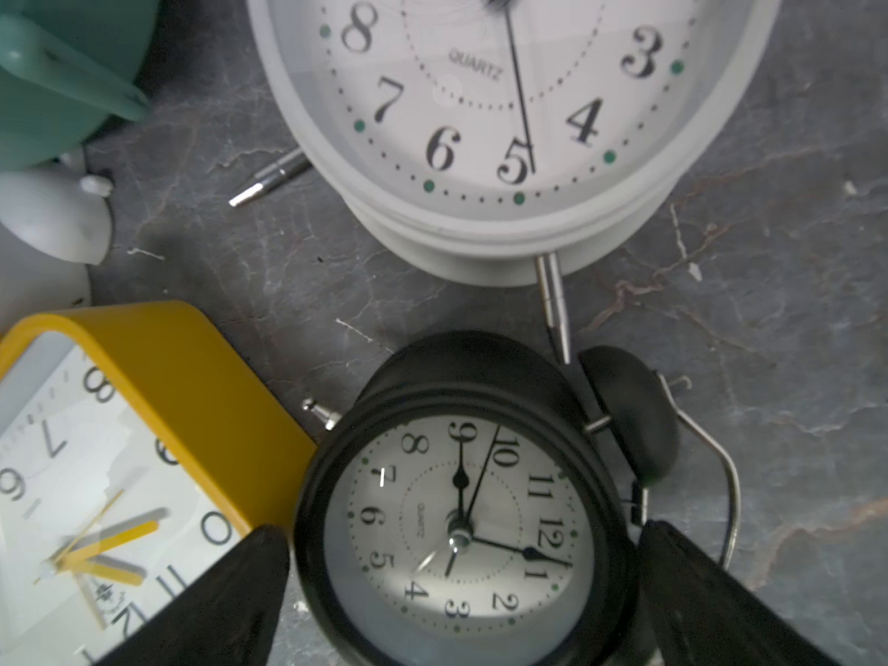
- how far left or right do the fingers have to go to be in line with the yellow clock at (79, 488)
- 12.5 cm to the left
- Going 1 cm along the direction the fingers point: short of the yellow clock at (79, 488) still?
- yes
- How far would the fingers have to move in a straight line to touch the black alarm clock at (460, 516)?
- 0.7 cm
